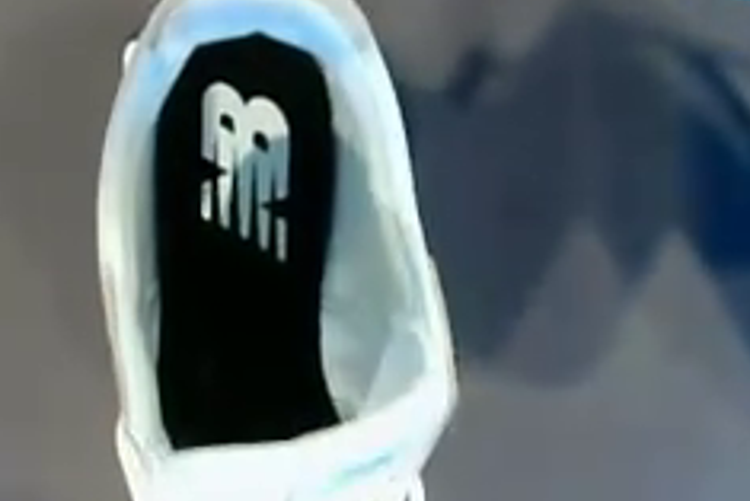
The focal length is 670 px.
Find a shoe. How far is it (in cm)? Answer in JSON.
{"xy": [279, 333], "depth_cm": 24.0}
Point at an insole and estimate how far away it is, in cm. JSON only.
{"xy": [244, 126], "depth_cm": 20.8}
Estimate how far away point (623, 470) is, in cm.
31.9
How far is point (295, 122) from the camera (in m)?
0.210
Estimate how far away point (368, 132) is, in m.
0.176
